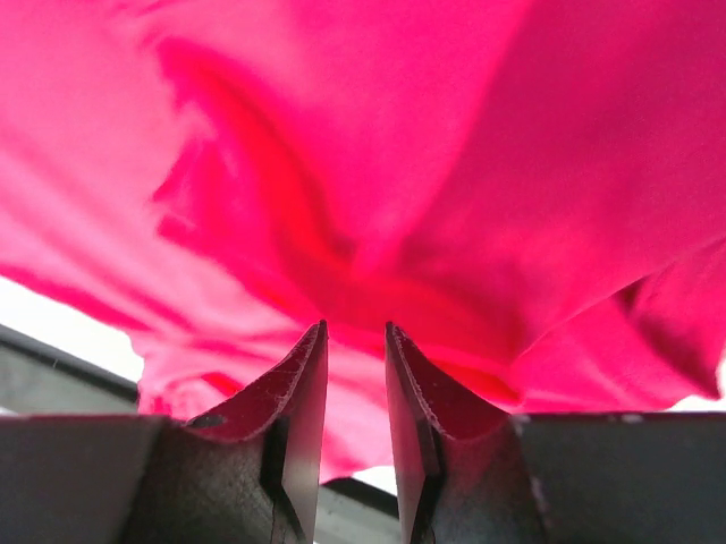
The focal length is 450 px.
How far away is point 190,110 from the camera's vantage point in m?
0.150

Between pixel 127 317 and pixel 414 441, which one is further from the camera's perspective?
pixel 127 317

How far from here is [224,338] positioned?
0.234 m

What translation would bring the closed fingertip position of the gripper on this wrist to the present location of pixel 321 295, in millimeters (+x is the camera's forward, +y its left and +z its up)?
(38, 15, 11)

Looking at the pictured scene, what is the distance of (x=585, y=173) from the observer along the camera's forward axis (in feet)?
0.423

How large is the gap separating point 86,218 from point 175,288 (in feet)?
0.167

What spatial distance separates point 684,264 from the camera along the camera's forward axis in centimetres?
13.4

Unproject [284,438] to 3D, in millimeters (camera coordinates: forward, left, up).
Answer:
(68, 12, -25)

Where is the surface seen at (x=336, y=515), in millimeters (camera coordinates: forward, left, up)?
(359, 20, -198)

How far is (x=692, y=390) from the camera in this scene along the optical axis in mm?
157

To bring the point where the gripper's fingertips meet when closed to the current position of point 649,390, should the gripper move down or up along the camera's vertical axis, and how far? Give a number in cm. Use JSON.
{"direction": "down", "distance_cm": 2.3}

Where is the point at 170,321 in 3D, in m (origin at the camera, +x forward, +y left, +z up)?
(0.232, 0.100, -0.025)

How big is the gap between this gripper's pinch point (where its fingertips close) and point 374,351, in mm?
53

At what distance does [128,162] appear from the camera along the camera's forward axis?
0.574 ft

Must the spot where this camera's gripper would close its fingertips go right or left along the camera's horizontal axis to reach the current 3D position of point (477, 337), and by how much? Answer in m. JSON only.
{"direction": "right", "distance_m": 0.048}

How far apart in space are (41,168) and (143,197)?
49 millimetres

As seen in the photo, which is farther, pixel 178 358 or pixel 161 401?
pixel 161 401

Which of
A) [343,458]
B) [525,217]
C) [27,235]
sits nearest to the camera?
[525,217]

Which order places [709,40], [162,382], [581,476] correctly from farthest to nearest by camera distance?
[162,382], [709,40], [581,476]

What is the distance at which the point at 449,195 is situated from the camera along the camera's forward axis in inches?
5.75

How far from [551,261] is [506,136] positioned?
0.046 meters

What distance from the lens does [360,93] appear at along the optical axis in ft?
0.430

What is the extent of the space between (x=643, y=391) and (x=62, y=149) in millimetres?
246

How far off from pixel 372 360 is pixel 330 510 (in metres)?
0.214

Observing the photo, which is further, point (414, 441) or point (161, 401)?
point (161, 401)

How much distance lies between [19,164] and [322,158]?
0.462 feet

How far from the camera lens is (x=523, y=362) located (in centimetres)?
17.4
